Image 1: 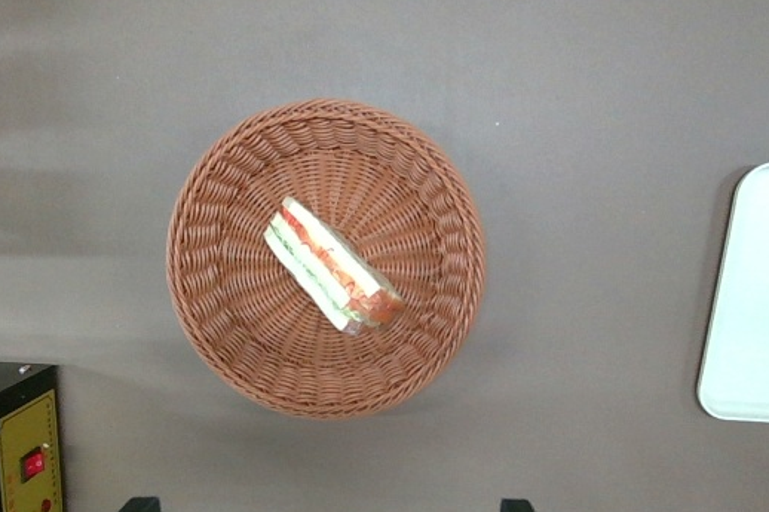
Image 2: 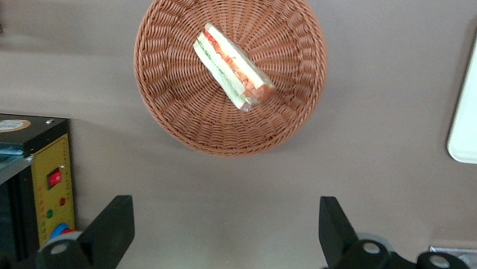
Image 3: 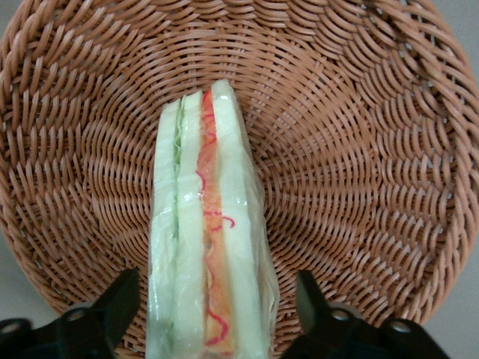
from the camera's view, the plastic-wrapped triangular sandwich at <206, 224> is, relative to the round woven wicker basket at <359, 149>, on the left.
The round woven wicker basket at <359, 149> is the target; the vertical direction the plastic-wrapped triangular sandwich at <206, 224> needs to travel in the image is up.
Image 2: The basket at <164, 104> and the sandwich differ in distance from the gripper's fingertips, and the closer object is the sandwich.
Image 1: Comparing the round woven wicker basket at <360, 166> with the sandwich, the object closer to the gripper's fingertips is the sandwich.
